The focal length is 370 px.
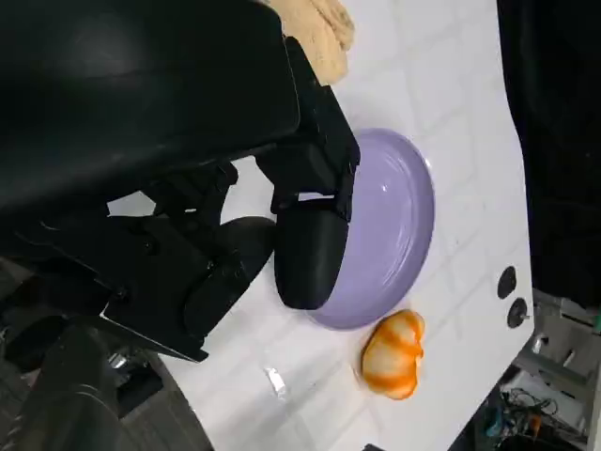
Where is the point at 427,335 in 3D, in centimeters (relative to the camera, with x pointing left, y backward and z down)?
(-16.7, -50.5, 15.0)

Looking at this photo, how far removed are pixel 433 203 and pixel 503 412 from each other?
1.194m

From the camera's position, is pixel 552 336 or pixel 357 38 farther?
pixel 552 336

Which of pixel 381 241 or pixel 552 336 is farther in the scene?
pixel 552 336

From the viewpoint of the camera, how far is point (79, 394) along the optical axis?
0.426 metres

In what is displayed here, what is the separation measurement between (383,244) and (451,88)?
20.0 cm

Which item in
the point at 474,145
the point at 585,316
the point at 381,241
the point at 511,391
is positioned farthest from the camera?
the point at 511,391

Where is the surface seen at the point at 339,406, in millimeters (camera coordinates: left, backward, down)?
(-39, -424, 207)

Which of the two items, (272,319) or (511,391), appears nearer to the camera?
(272,319)

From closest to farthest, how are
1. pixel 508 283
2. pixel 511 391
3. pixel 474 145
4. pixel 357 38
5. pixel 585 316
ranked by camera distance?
pixel 357 38 < pixel 474 145 < pixel 508 283 < pixel 585 316 < pixel 511 391

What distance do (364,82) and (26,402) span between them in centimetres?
52.3

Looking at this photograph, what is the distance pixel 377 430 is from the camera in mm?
480

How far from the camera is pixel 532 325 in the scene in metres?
0.723

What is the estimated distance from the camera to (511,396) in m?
2.213

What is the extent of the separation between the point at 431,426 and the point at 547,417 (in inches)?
85.68

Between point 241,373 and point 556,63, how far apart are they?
0.788 m

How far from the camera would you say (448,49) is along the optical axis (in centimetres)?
40.9

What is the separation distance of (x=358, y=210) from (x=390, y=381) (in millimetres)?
198

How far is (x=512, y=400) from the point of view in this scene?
86.39 inches

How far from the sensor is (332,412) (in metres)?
0.419

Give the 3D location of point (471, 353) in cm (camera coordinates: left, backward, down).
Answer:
(-26.8, -59.3, 20.5)

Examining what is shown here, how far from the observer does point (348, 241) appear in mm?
372

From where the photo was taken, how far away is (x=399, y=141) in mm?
363
